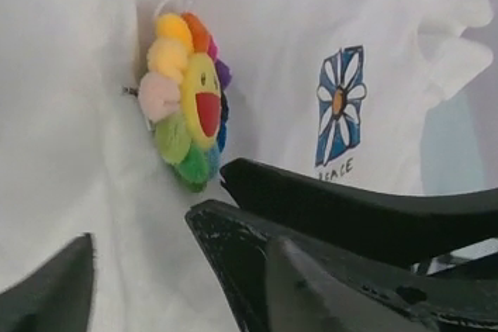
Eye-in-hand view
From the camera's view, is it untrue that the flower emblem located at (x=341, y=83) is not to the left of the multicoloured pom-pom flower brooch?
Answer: no
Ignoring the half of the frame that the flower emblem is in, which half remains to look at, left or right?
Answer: left
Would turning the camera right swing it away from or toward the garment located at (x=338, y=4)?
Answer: toward
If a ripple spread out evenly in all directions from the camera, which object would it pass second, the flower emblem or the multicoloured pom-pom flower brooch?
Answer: the flower emblem
